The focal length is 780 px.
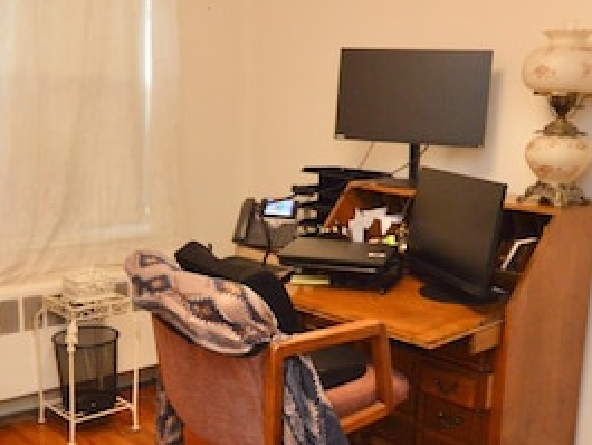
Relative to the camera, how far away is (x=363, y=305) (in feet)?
8.21

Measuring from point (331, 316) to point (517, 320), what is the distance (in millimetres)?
596

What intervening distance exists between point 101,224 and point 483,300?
1840 millimetres

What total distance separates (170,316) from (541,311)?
1259 millimetres

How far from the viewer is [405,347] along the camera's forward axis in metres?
2.75

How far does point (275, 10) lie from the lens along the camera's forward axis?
12.9 ft

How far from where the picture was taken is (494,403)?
2.52m

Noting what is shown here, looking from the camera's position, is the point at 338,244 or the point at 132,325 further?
the point at 132,325

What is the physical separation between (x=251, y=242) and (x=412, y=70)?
976mm

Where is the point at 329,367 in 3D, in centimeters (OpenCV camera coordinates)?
(10, 44, 234)

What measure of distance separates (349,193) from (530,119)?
2.49ft

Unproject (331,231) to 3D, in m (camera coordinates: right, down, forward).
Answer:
(0.14, 0.04, 3.14)

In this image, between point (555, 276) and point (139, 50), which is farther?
point (139, 50)

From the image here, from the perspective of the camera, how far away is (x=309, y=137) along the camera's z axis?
3.82 metres

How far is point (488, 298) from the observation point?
248 cm

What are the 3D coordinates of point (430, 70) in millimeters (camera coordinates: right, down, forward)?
(505, -575, 3018)

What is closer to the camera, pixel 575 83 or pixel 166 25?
pixel 575 83

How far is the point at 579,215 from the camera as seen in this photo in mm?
2669

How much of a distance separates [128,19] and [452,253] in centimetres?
186

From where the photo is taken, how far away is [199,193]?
3983 millimetres

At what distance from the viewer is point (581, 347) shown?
2852 millimetres
